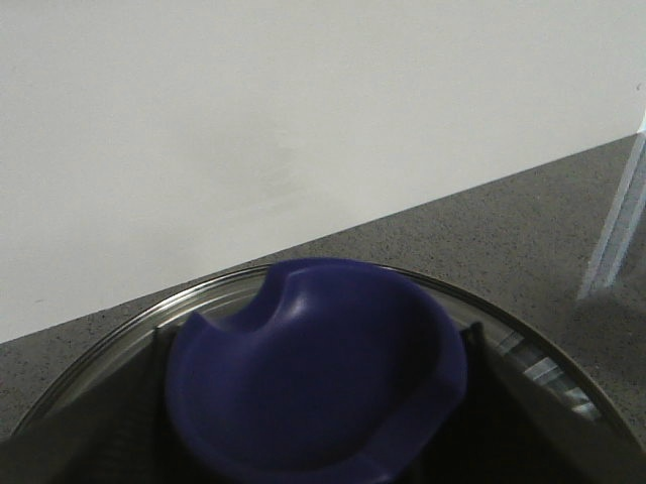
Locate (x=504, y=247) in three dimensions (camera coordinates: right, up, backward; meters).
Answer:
(0.162, -0.023, -0.448)

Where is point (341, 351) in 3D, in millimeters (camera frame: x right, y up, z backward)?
(4, -27, -105)

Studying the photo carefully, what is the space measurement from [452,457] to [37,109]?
30.0 centimetres

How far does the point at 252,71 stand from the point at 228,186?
0.09m

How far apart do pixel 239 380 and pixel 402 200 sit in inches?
15.94

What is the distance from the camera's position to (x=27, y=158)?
0.31 metres

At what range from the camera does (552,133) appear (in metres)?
0.56

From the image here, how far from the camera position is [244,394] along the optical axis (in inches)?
3.81

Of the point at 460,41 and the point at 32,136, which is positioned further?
the point at 460,41

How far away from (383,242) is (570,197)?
211 millimetres

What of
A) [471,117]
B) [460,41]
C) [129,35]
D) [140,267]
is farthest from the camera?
[471,117]

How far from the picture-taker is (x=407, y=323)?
4.19 inches

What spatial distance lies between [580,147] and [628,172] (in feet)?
0.22

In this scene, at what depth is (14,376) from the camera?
333 millimetres

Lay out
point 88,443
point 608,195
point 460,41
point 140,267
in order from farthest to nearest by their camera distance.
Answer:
1. point 608,195
2. point 460,41
3. point 140,267
4. point 88,443

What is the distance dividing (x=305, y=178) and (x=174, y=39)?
15.1 cm

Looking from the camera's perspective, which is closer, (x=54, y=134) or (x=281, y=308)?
(x=281, y=308)

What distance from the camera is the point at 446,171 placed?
0.50 metres

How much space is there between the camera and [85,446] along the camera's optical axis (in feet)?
0.21

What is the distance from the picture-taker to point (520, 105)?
1.671ft

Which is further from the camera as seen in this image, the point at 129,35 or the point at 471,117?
the point at 471,117

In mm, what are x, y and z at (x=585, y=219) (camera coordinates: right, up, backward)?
(251, 3, -481)

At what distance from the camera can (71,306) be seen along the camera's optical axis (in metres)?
0.37
